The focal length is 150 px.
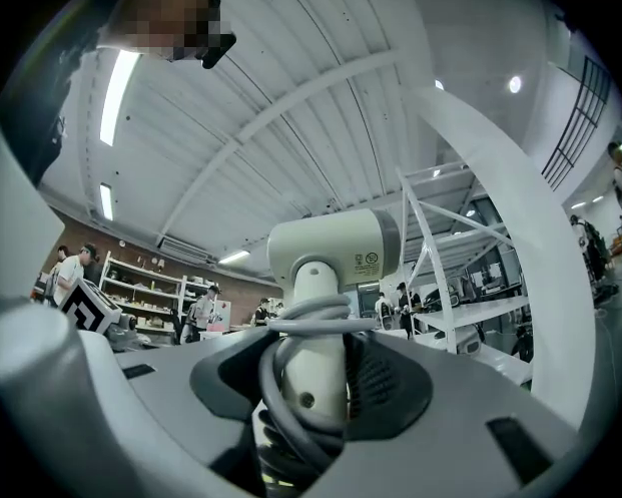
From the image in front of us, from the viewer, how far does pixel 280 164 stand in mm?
1817

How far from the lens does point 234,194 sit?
2.250 metres

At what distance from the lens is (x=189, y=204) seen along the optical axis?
228.2 centimetres

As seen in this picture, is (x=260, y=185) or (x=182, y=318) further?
(x=182, y=318)

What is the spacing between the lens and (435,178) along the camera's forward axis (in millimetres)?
762

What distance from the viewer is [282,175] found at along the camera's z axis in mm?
1984

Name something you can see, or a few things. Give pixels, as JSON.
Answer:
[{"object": "grey cord", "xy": [271, 389]}, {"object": "hair dryer", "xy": [331, 254]}]

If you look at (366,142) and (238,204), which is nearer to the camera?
(366,142)

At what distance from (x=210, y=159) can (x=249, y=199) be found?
0.900 m

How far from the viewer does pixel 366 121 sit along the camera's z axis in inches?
50.89

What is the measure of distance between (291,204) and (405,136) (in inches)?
76.21

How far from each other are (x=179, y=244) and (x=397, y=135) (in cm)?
476.9

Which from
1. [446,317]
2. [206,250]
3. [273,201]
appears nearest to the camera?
[446,317]

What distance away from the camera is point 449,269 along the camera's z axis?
122.5 centimetres

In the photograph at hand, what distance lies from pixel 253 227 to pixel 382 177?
8.548 feet

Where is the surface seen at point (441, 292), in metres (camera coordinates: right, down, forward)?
(0.611, 0.199, 0.567)

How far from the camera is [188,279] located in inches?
136.64

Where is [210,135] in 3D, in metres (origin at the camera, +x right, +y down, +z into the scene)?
(-1.127, -1.284, 1.306)
